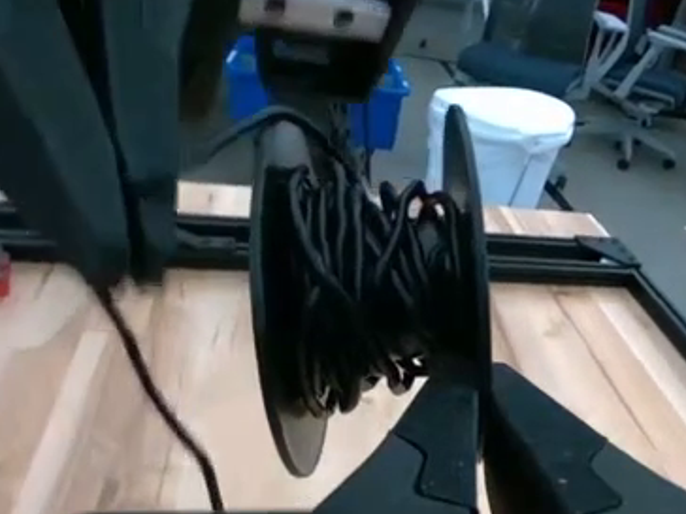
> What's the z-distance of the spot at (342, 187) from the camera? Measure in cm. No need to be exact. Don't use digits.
Thirteen centimetres
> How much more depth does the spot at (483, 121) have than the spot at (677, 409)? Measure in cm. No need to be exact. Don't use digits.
One hundred sixteen centimetres
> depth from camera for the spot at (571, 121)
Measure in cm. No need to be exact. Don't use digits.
One hundred seventy-four centimetres
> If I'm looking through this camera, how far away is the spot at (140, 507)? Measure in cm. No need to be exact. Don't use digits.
Thirty-seven centimetres
